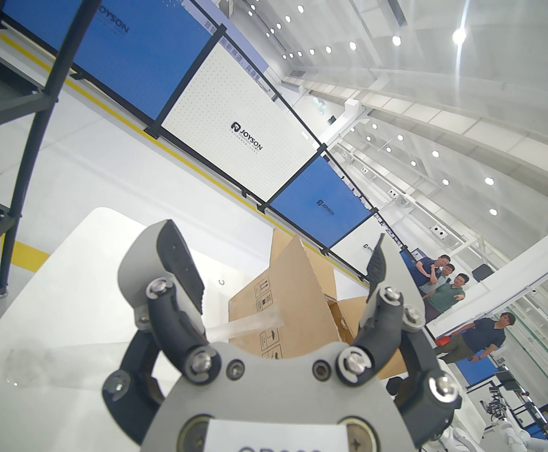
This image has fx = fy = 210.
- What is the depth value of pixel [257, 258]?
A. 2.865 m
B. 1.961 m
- B
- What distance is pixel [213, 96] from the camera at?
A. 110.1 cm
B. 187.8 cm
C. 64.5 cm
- B
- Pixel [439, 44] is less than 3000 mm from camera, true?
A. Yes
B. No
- B
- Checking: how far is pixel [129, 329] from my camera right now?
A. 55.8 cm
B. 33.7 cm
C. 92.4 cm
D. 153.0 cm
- B
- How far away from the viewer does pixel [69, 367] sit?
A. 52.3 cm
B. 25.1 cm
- B
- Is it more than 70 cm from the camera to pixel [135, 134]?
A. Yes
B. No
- A
